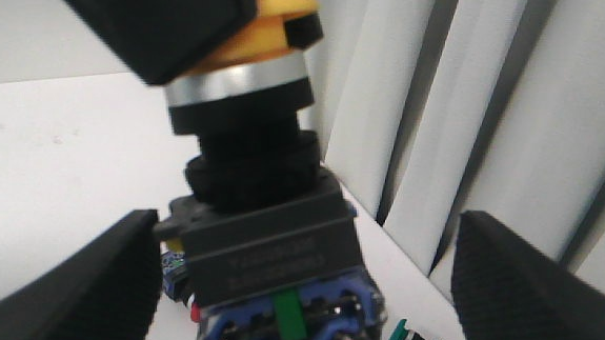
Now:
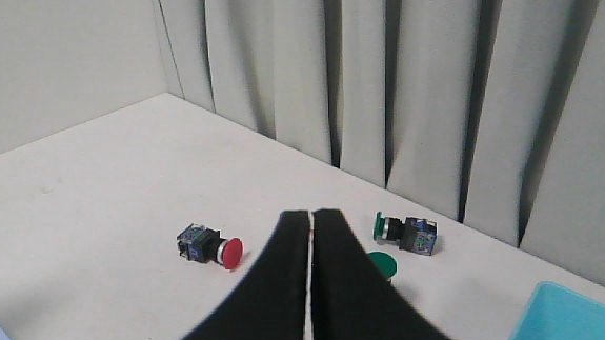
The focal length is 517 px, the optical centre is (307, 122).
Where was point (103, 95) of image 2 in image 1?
hidden
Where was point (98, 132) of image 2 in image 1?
[141, 87]
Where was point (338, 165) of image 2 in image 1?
[381, 223]
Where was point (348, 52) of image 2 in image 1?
[435, 103]
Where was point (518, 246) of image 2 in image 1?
out of view
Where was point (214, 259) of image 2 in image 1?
[184, 302]
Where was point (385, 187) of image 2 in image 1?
[428, 278]
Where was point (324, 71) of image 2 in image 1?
[400, 110]
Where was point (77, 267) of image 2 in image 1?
[40, 250]
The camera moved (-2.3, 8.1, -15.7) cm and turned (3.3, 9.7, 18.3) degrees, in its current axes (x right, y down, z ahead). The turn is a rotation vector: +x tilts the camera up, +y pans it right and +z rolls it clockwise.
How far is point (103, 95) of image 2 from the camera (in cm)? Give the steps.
Match in image 1: hidden, so can't triangulate
Estimated depth ≈ 97.5 cm
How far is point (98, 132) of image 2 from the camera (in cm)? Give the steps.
Match in image 1: (141, 87)
Lens distortion: small
Without the rotation = (141, 87) rotated by (-3.3, -9.7, -18.3) degrees = (41, 187)
Disparity in x = 41 - 98 = -57 px
Pixels from centre = 41 - 307 = -266 px
Depth = (focal length × move right - pixels from centre × move ahead) / disparity = (517 × (-2.3) - (-266) × (-15.7)) / (-57) = (-1189.1 - 4176.2) / (-57) = -5365.3 / (-57) = 94.1 cm
